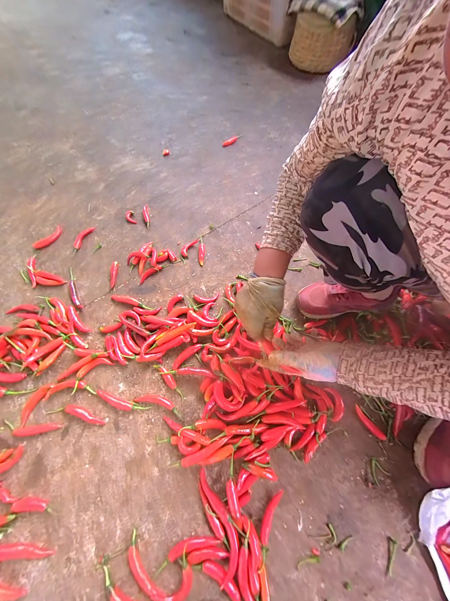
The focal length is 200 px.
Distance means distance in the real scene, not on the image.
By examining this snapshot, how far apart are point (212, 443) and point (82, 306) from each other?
1.603 ft

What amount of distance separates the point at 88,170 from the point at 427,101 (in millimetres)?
1010

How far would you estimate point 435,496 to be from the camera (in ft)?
1.228

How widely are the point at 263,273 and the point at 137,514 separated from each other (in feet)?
1.740

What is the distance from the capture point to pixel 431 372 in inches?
9.83

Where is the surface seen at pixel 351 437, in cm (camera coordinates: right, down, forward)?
(28.3, 30.7, 45.2)

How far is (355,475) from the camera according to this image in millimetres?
425

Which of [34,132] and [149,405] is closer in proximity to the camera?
[149,405]

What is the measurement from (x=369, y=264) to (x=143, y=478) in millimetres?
568

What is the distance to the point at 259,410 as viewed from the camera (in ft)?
1.466

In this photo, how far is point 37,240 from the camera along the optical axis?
26.30 inches

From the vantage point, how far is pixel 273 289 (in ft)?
1.135

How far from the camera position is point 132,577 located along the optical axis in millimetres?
369

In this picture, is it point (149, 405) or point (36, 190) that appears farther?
point (36, 190)

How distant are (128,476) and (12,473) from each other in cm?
24.6

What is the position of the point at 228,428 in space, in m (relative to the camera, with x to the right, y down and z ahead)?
(0.008, 0.277, 0.440)

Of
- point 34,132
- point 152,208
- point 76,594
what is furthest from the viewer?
point 34,132

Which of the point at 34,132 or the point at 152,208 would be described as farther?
the point at 34,132

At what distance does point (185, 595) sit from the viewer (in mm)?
355

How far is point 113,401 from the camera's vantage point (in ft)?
1.541

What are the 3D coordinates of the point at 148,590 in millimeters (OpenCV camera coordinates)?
(-135, 512, 358)

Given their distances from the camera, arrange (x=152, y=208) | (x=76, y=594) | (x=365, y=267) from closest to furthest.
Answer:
(x=365, y=267) → (x=76, y=594) → (x=152, y=208)

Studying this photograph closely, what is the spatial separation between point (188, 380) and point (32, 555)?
1.317 feet
